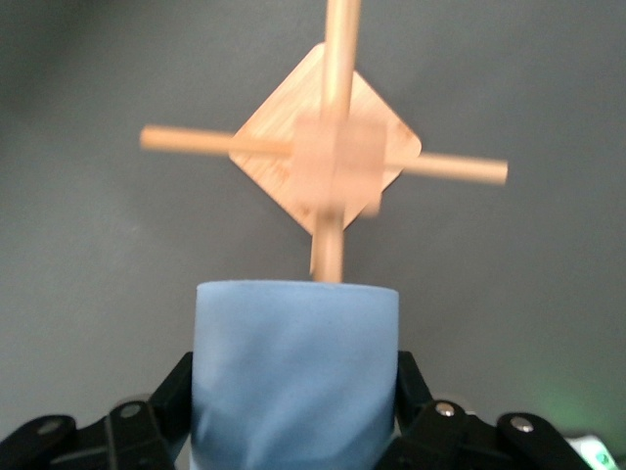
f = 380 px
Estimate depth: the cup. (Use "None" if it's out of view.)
~10.4 cm
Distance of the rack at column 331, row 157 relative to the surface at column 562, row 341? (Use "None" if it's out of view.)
~52.2 cm
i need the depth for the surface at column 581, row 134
~42.7 cm
